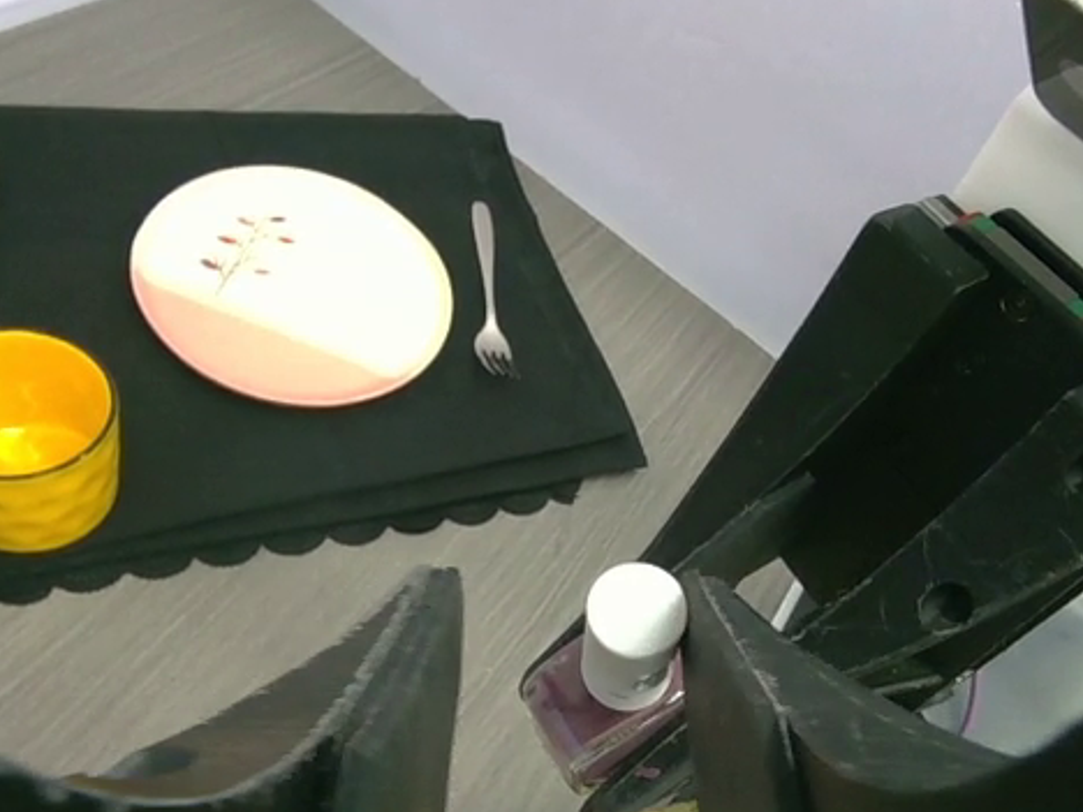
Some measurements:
Question: Were the pink plate at [281, 278] exchanged with an item placed at the very middle of the picture, in which direction, left or right, would the pink plate at [281, 278] be carried?
Answer: right

Question: If you guide a person facing the camera toward the pink plate at [281, 278] by clock directions, with 12 straight ahead, is it closer to 9 o'clock or 3 o'clock?
Answer: 3 o'clock

